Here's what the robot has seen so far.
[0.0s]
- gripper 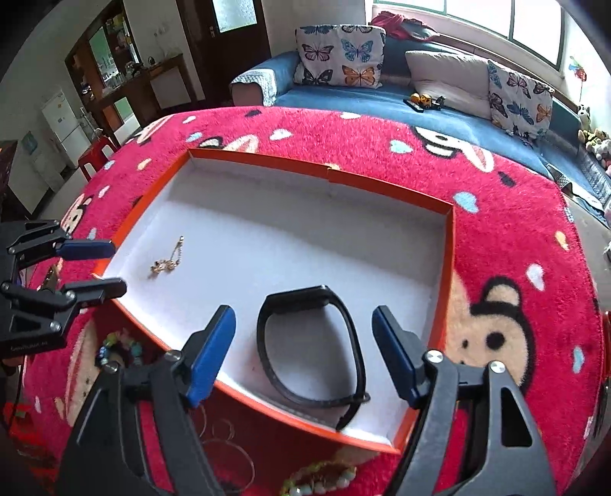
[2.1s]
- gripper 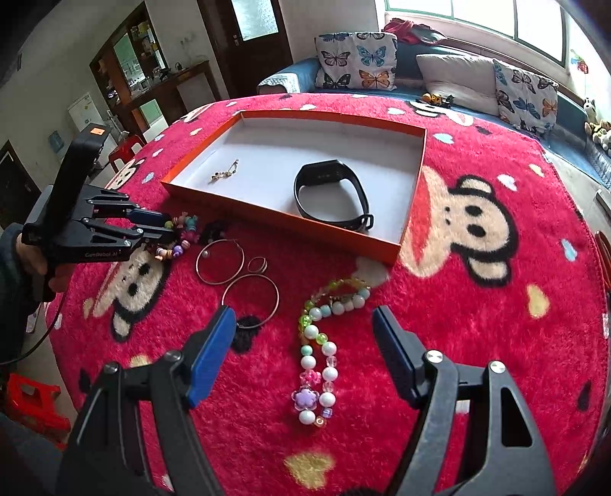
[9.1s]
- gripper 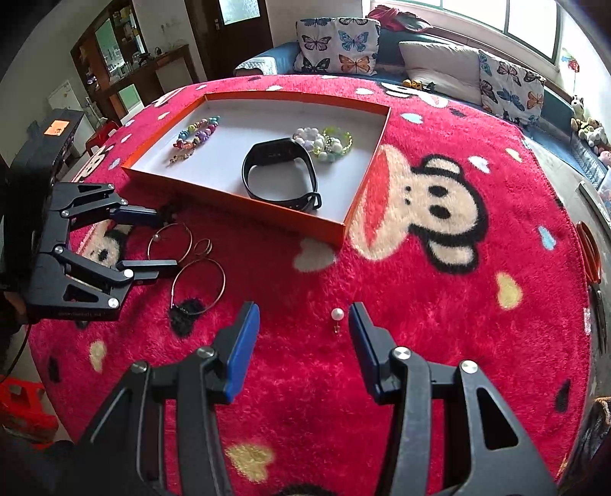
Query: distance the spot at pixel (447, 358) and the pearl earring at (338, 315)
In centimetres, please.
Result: 7.8 cm
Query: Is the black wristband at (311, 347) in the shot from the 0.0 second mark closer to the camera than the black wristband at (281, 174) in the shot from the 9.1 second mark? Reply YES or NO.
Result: YES
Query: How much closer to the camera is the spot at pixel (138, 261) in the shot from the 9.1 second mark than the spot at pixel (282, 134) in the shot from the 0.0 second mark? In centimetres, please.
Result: 15.4 cm
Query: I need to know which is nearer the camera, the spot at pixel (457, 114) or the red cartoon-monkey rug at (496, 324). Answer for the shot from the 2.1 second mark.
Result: The red cartoon-monkey rug at (496, 324)
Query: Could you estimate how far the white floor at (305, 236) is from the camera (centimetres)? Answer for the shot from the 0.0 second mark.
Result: 19.7 cm
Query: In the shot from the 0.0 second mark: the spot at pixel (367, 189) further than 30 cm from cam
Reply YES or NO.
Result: NO
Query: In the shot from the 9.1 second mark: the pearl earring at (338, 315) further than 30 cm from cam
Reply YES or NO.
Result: NO
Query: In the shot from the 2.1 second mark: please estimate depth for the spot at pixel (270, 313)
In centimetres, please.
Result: 17.2 cm
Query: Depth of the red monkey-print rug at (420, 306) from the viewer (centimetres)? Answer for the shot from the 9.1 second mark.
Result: 14.0 cm
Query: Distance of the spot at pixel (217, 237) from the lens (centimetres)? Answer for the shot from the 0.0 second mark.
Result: 20.6 cm
